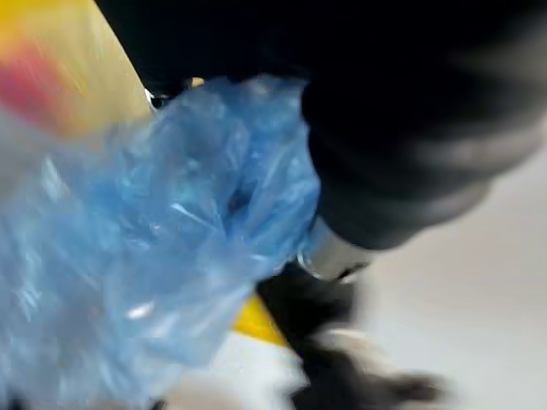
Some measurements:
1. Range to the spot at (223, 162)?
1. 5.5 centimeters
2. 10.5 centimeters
2
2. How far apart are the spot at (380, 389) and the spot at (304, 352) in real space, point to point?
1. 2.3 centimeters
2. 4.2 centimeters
2
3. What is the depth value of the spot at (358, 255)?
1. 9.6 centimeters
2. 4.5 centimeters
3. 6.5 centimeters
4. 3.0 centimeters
1
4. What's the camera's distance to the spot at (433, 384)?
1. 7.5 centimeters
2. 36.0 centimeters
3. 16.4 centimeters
3
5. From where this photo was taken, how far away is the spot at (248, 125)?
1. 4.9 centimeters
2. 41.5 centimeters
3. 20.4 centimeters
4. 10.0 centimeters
4
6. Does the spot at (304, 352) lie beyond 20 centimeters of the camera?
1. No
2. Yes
1
